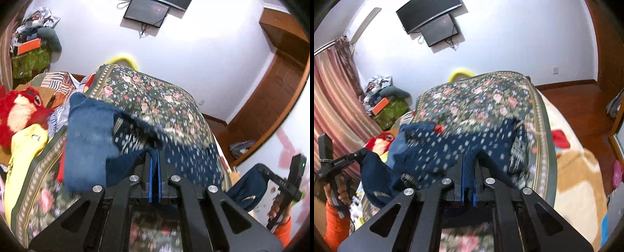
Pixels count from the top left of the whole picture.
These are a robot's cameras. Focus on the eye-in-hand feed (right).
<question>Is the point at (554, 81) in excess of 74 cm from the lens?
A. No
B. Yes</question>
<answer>B.</answer>
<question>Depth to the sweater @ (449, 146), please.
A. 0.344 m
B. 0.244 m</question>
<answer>A.</answer>
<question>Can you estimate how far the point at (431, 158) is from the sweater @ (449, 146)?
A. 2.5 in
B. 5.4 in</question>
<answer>A.</answer>
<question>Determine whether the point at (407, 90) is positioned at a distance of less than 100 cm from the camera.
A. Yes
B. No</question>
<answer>B.</answer>
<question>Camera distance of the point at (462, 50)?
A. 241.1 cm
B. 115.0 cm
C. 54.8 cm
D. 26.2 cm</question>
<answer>B.</answer>
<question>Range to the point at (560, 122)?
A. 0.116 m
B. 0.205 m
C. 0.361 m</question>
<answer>C.</answer>
